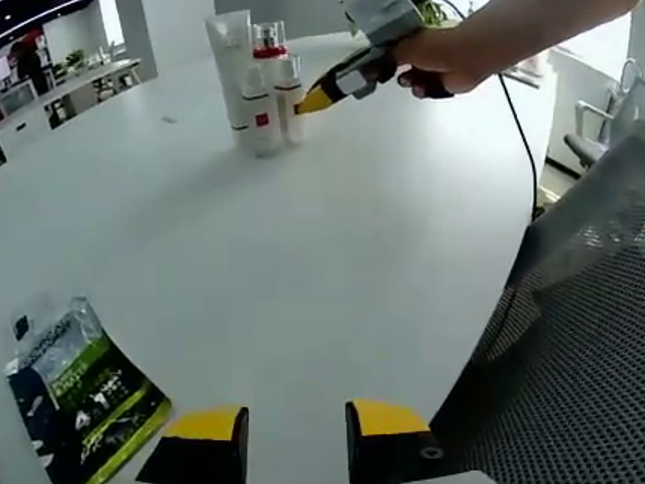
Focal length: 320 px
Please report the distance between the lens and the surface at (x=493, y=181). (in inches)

Roughly 13.6 inches.

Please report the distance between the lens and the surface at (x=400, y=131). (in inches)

Roughly 17.3 inches.

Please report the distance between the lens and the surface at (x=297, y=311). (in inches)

Roughly 8.7 inches.

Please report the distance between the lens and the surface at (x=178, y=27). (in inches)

Roughly 81.1 inches.

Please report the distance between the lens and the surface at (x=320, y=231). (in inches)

Roughly 11.1 inches.

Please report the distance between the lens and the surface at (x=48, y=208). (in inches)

Roughly 13.6 inches.

